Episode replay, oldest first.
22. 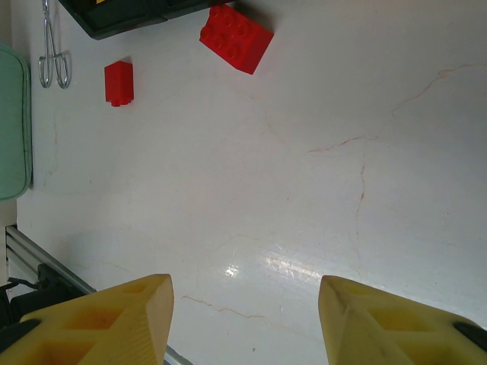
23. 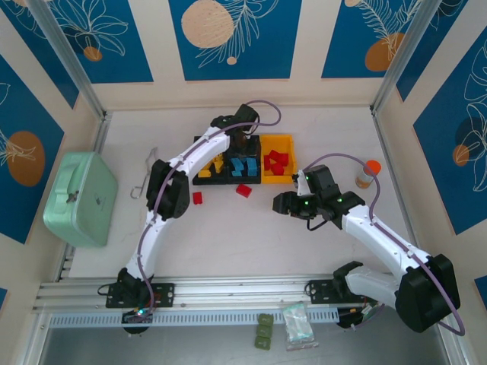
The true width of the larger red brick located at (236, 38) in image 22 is 3.2 centimeters.
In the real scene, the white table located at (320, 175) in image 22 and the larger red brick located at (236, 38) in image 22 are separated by 11.1 centimeters, point to point.
